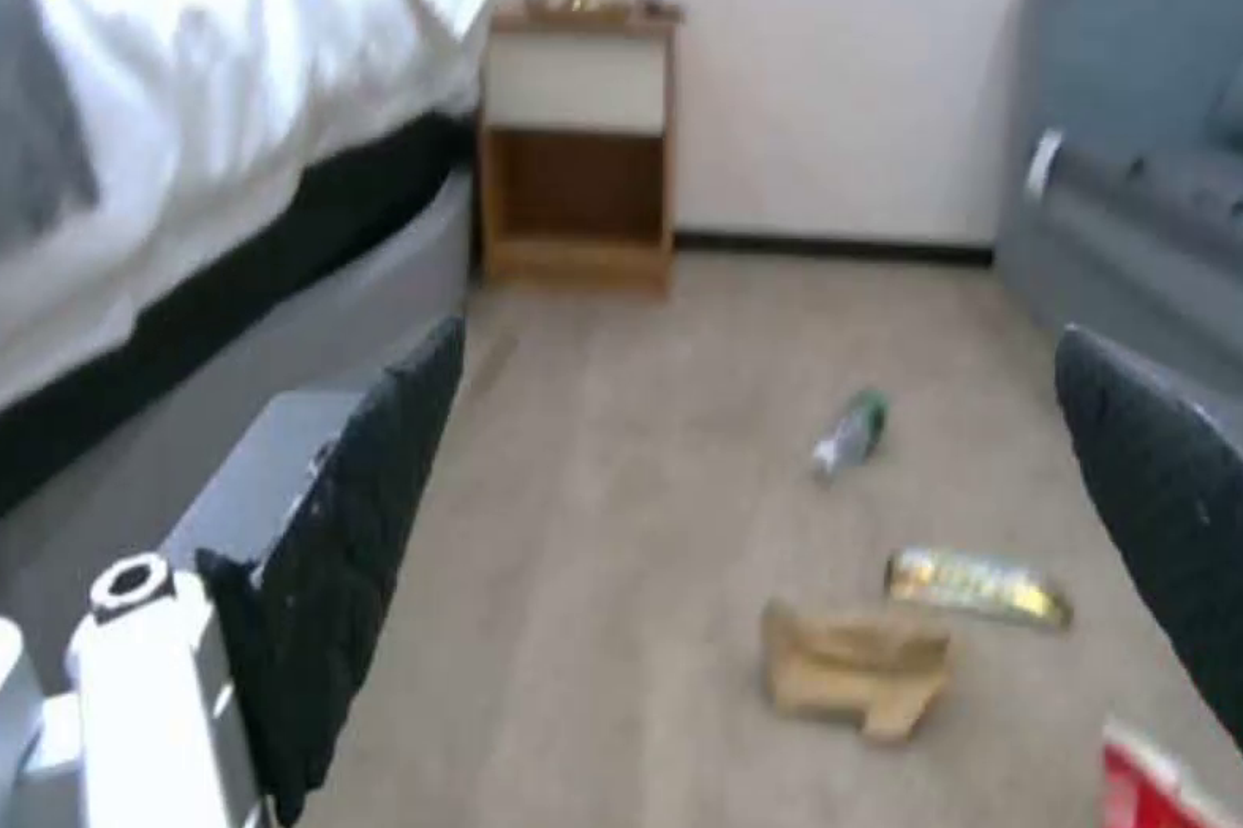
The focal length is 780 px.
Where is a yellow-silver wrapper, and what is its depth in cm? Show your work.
Position in the image: (978, 587)
Edge pixels: (885, 569), (1069, 602)
Size in the image = √((1069 − 885)² + (602 − 569)²) = 187 px
Real size ≈ 21.0 cm
Depth = focal length × real size / size in the image = 780 × 21.0 / 187 = 87.6 cm
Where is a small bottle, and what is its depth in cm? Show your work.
Position in the image: (850, 430)
Edge pixels: (823, 474), (883, 396)
Size in the image = √((883 − 823)² + (474 − 396)²) = 98 px
Real size ≈ 15.0 cm
Depth = focal length × real size / size in the image = 780 × 15.0 / 98 = 119.4 cm
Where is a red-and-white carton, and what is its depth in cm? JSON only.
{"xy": [1169, 809], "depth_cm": 60.3}
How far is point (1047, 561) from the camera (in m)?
0.985
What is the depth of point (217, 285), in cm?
83.3
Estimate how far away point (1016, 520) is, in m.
1.056
